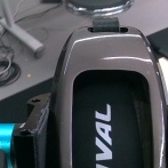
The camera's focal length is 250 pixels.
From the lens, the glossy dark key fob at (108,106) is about 0.082 metres away.
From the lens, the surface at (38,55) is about 1.623 metres away.
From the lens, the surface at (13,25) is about 1.742 metres away.
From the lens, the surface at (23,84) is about 1.440 metres away.
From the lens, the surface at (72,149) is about 0.080 metres away.
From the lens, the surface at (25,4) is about 2.171 metres away.
